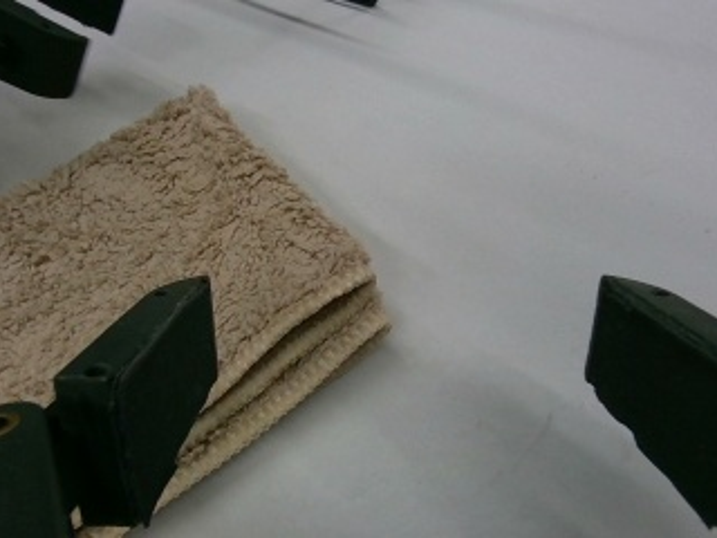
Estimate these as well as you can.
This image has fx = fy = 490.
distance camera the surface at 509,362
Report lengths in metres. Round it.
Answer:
roughly 0.13 m
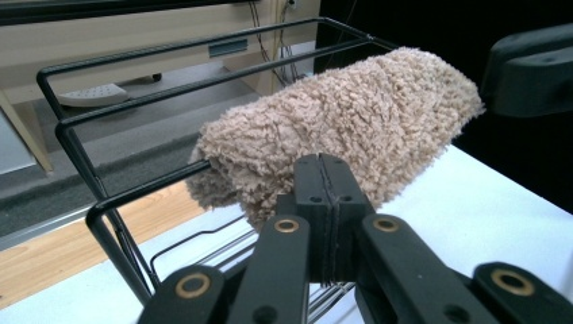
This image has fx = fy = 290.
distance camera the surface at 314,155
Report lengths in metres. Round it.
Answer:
roughly 0.12 m
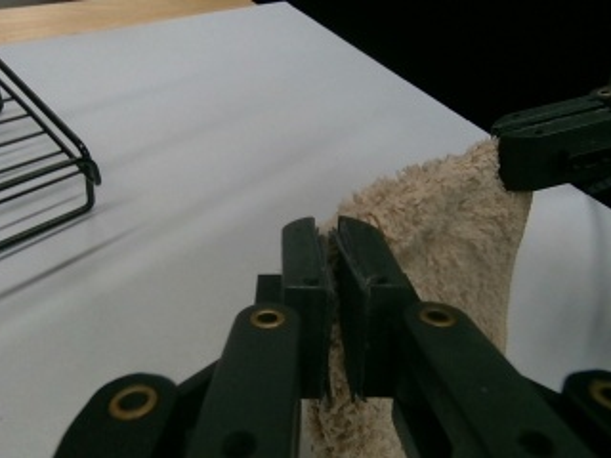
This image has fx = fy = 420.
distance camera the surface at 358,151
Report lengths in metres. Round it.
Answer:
roughly 0.35 m
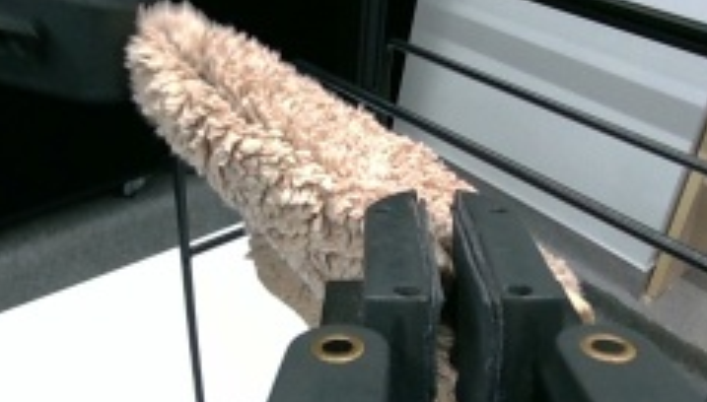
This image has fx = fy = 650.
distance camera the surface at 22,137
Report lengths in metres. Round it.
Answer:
roughly 1.46 m
